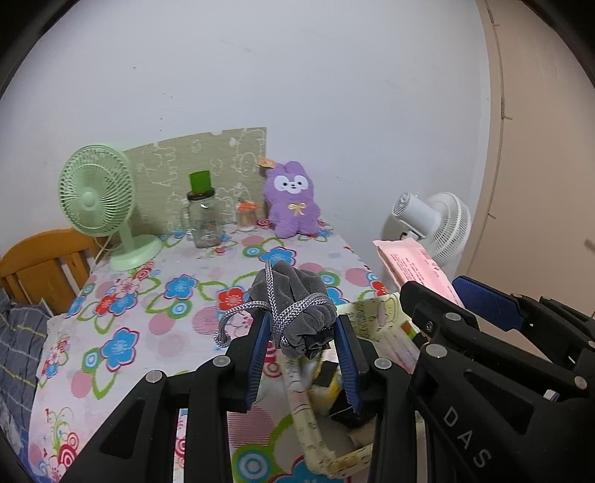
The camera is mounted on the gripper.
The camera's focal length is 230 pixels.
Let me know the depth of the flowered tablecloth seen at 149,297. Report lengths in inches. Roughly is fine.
15 in
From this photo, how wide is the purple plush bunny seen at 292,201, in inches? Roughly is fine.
5 in
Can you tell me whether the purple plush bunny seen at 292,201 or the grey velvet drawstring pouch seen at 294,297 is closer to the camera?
The grey velvet drawstring pouch
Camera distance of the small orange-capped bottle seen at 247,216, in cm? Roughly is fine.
60 cm
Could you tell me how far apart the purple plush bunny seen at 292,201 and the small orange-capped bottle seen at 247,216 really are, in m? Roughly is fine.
0.13 m
